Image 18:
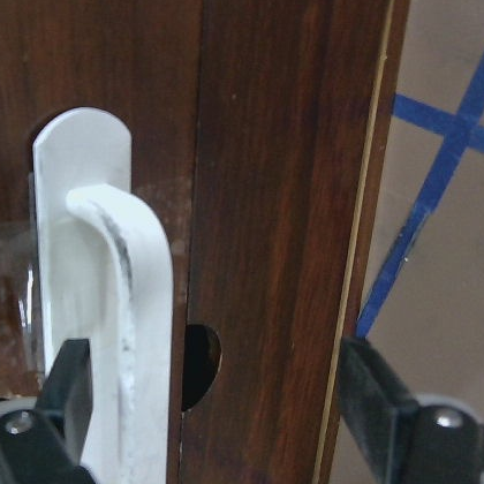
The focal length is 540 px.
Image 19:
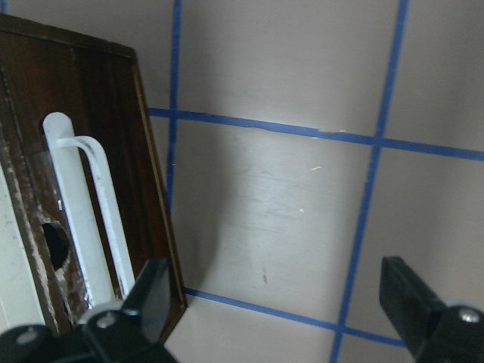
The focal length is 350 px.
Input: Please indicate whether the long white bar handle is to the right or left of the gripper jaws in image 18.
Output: left
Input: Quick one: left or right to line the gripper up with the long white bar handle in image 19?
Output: left
